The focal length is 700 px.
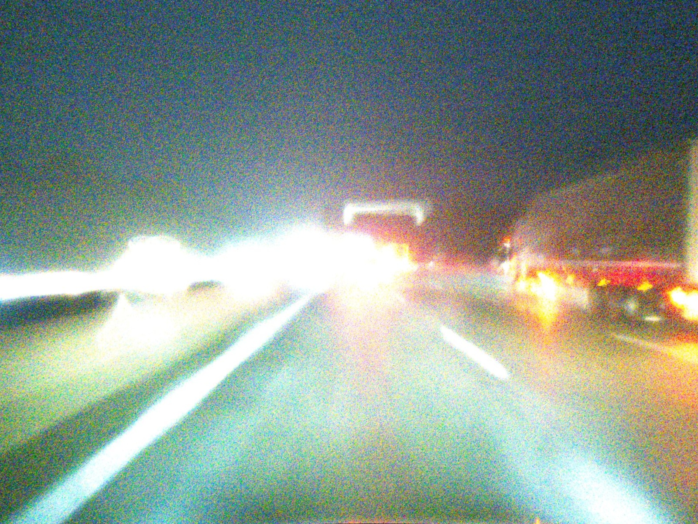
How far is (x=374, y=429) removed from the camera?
6271 mm

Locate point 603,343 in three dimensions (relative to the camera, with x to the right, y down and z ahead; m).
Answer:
(4.62, 1.42, 12.66)

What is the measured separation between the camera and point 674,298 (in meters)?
13.7

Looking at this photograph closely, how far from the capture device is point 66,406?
6.74 m

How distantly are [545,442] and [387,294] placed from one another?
24.9m

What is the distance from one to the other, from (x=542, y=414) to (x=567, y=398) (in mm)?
849

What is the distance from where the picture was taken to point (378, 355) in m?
10.8

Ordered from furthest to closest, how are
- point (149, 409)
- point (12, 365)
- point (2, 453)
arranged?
point (149, 409)
point (12, 365)
point (2, 453)

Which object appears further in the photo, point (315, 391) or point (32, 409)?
point (315, 391)

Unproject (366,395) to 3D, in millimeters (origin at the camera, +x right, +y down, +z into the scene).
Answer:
(194, 1379, 7646)

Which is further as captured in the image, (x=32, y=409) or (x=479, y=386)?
(x=479, y=386)

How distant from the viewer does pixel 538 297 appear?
24.0 meters

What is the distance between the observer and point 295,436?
5991 mm

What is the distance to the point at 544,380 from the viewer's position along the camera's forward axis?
28.3 ft

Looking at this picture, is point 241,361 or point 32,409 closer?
point 32,409

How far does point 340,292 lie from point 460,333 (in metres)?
16.8

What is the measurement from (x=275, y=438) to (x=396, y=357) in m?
5.15

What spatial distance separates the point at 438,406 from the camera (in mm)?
7134

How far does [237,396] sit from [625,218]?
13.1 metres

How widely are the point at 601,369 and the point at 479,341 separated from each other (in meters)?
2.66

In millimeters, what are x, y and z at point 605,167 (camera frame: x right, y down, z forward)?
(7032, -2459, 19094)

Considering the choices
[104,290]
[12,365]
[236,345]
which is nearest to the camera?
[12,365]

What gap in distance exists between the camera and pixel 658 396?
777 cm
